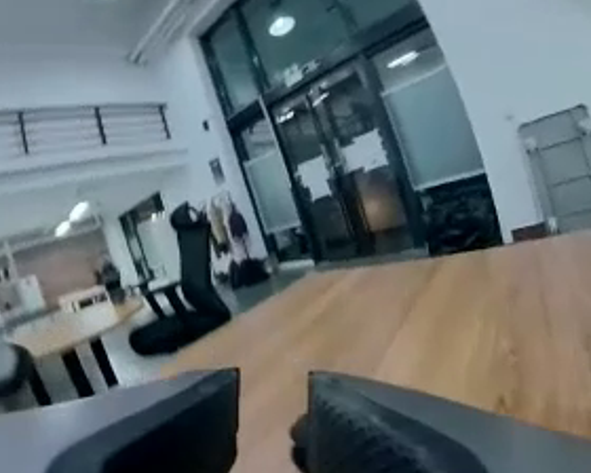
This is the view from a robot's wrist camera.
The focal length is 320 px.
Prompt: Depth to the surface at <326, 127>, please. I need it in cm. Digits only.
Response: 370.6

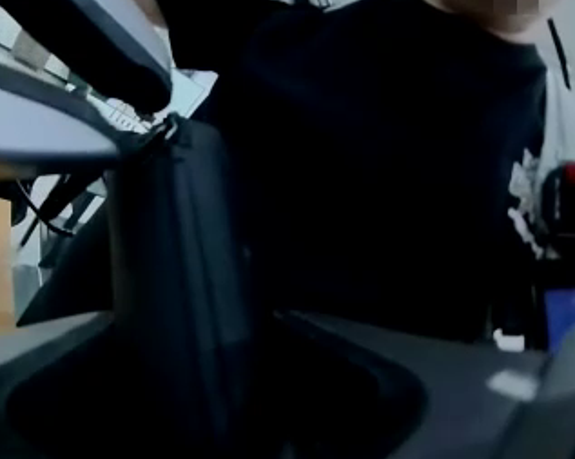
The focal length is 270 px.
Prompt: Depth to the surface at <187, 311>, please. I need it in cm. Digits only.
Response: 8.4

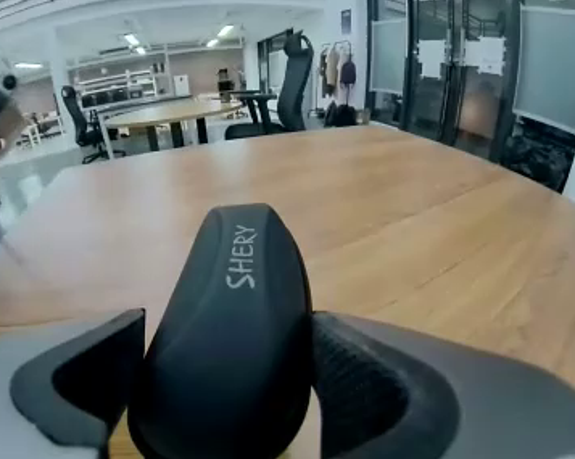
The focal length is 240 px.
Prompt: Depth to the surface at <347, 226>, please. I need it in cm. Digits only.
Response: 26.3

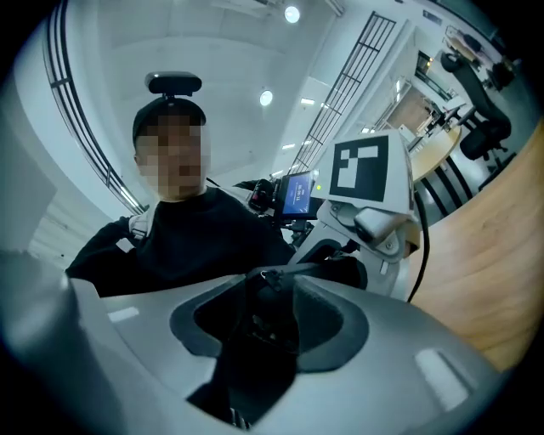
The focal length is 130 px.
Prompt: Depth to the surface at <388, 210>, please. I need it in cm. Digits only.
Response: 6.7

